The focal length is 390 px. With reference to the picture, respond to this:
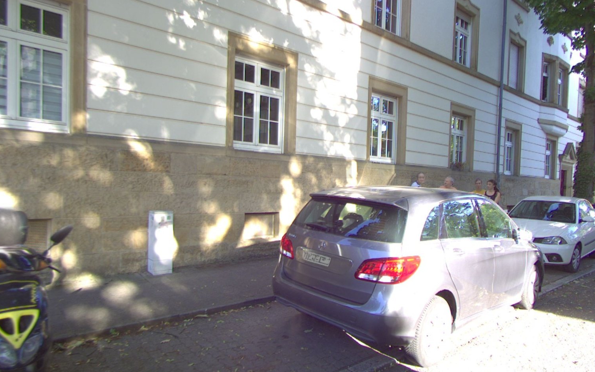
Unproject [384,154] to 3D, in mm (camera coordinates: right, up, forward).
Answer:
(2250, 776, 10153)

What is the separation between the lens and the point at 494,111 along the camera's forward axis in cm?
1359

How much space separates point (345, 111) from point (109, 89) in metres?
4.91

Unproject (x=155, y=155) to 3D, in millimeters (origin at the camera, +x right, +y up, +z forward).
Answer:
(-2203, 450, 6122)

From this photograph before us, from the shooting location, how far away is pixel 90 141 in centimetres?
555

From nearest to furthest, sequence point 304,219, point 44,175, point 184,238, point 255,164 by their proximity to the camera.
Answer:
1. point 304,219
2. point 44,175
3. point 184,238
4. point 255,164

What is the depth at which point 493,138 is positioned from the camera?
44.6ft

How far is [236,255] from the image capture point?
706 centimetres

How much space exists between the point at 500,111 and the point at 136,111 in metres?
12.5

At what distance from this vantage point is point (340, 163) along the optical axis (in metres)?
8.75

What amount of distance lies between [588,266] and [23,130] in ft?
33.7

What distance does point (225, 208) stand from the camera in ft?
22.7

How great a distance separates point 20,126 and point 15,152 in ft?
1.35

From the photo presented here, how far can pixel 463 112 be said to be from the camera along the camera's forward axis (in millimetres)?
12633

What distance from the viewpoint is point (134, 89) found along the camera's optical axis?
597cm

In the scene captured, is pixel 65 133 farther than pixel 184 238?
No

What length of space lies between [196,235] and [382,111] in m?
5.83

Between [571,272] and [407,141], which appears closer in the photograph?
[571,272]

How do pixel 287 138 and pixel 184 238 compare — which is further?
pixel 287 138

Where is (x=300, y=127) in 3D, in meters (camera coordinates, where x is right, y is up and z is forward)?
(0.05, 1.15, 8.08)

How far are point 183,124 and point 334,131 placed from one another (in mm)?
3484

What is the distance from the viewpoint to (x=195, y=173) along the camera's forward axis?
21.4 ft

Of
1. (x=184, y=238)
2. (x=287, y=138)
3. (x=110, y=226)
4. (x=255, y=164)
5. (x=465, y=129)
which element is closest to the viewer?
(x=110, y=226)
